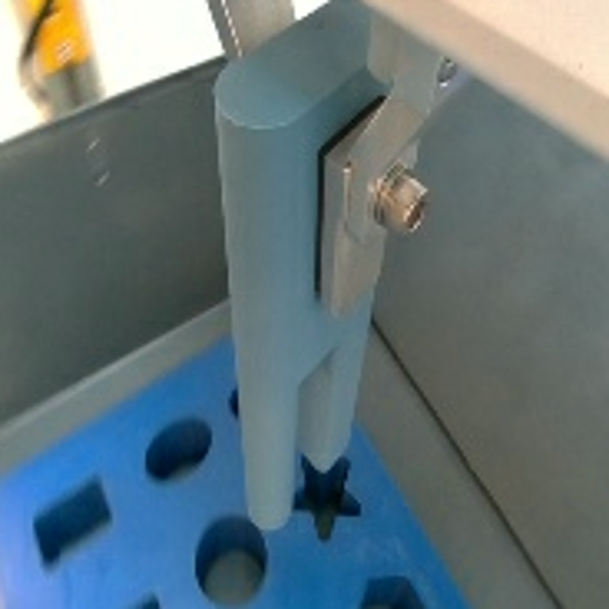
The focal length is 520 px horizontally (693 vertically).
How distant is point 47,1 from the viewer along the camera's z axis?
0.33 m

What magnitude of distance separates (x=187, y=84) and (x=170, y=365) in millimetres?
165

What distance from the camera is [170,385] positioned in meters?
0.35

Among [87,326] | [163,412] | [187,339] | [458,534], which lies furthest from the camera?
[187,339]

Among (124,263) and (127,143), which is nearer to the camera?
(127,143)

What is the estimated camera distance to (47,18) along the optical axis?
34.7 cm

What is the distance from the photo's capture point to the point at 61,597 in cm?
28.1

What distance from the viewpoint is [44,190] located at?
1.126ft

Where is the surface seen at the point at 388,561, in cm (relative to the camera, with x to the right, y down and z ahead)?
(5.1, 11.6, 30.5)

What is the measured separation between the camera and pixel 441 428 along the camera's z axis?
1.343 ft

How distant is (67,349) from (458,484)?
1.009 ft

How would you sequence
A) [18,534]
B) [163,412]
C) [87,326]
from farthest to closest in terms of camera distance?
1. [87,326]
2. [163,412]
3. [18,534]

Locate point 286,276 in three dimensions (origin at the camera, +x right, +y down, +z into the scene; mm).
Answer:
(-5, -5, 136)

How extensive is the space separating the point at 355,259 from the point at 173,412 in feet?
0.78

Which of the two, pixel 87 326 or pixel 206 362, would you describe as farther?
pixel 87 326

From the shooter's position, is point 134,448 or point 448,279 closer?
point 134,448

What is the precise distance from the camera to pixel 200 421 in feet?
1.13

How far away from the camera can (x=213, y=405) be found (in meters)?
0.35

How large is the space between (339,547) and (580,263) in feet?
0.72

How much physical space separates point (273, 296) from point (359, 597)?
0.21 m

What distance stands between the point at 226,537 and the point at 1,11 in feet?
1.06

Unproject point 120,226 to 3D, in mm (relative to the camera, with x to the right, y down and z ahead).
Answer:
(-136, -43, 381)

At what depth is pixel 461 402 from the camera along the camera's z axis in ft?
1.30
